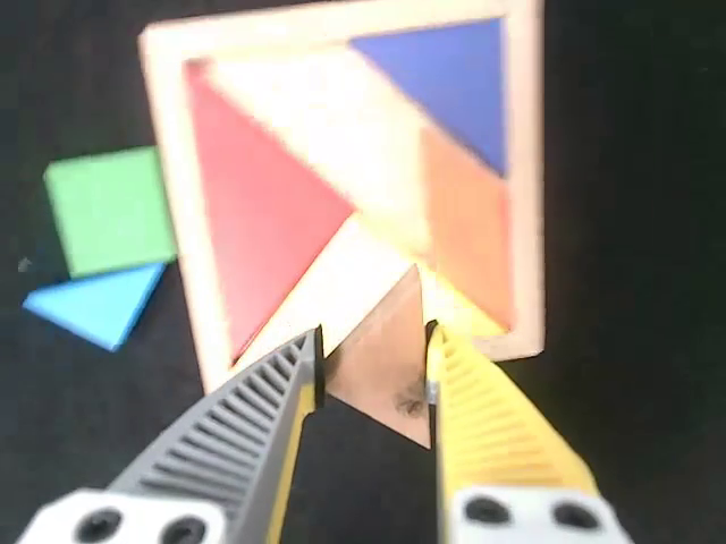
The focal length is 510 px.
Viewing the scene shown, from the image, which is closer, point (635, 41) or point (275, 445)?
point (275, 445)

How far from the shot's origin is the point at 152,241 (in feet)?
0.567

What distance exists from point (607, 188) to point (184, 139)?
14.3cm

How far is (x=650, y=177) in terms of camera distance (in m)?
0.177

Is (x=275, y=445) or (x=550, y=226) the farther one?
(x=550, y=226)

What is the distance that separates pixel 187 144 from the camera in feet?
0.552

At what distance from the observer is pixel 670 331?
19.1cm

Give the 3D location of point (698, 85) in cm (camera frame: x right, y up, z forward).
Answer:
(11.5, 6.0, 17.0)

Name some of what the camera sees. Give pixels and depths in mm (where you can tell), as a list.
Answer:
- large red triangle [262,217]: 174 mm
- light blue triangle [96,304]: 177 mm
- brown wooden triangle [386,363]
- dark blue triangle [448,79]: 164 mm

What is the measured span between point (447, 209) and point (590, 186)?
50mm

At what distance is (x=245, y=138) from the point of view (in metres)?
0.168

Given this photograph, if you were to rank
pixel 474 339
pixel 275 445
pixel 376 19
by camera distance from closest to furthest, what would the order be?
pixel 275 445 < pixel 376 19 < pixel 474 339

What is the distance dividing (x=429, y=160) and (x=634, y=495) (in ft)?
0.521

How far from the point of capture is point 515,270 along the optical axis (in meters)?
0.179

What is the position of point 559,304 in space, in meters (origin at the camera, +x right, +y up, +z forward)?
(0.076, -0.014, 0.187)

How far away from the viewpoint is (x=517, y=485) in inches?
3.17

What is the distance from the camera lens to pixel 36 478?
7.72 inches

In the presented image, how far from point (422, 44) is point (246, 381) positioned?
0.117 metres
